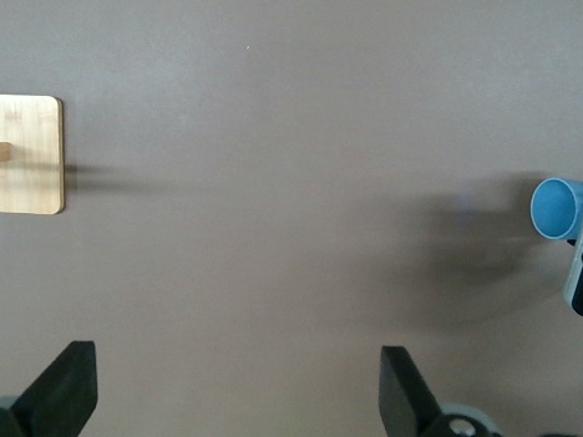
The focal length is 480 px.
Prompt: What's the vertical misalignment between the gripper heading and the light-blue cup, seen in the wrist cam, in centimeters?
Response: 2.4 cm up

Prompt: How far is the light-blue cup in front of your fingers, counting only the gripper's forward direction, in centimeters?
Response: Approx. 32.6 cm

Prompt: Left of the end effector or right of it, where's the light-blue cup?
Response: Right

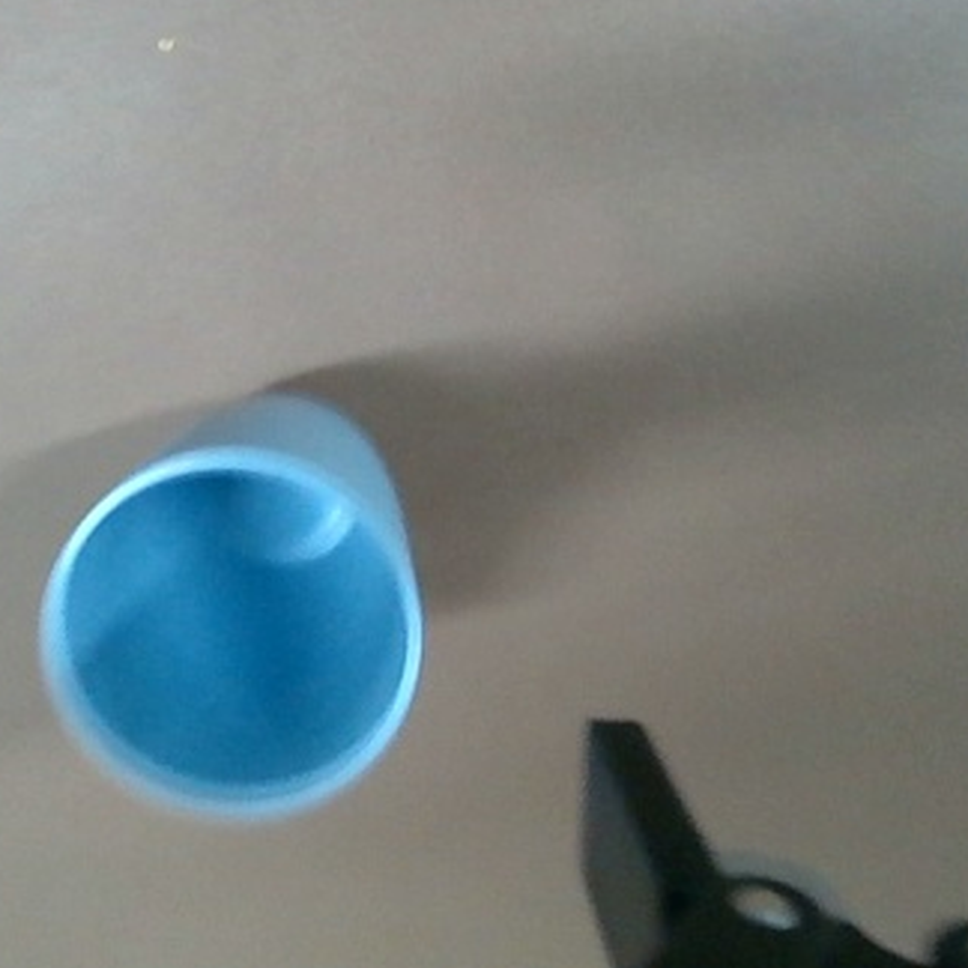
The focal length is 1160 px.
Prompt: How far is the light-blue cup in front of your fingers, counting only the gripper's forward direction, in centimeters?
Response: Approx. 10.5 cm

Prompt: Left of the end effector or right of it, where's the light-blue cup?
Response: Left

